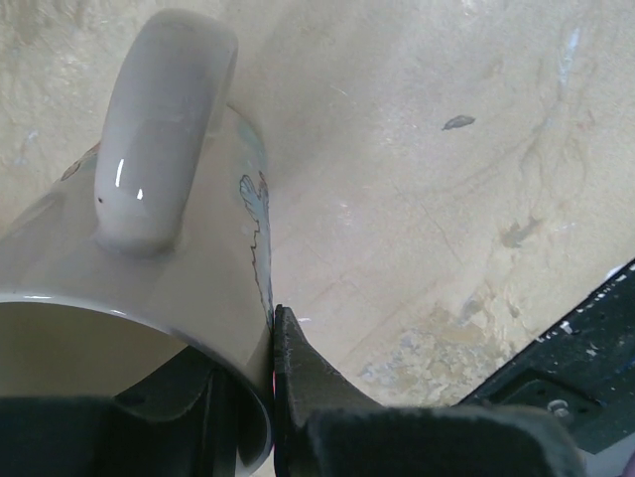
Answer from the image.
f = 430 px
What is the current distance between the fingertips and the white mug @ 103,258? I need it in mm. No need to be exact.
74
